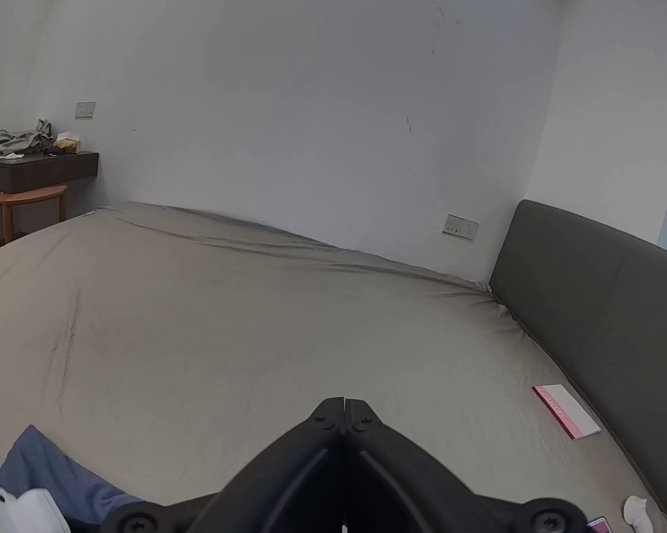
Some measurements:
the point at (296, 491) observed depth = 2.4 in
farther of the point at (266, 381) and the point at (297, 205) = the point at (297, 205)
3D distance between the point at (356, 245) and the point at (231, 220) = 24.4 in
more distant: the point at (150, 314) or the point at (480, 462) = the point at (150, 314)
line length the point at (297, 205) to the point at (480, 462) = 48.8 in
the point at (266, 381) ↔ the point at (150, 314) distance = 12.7 in
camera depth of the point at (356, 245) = 57.2 in
